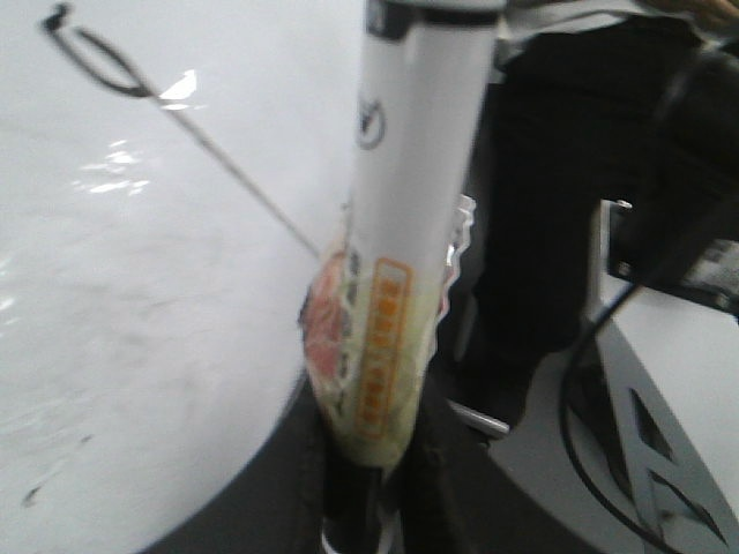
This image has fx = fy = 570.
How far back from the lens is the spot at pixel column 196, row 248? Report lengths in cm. 20.1 centimeters
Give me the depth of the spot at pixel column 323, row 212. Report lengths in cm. 25.9 centimeters
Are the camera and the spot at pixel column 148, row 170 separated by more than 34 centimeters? nope
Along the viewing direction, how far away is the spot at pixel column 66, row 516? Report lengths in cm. 15.3 centimeters
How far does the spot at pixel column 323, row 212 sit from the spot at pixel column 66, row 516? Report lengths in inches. 5.9 inches
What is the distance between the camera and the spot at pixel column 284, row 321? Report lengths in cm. 22.6 centimeters
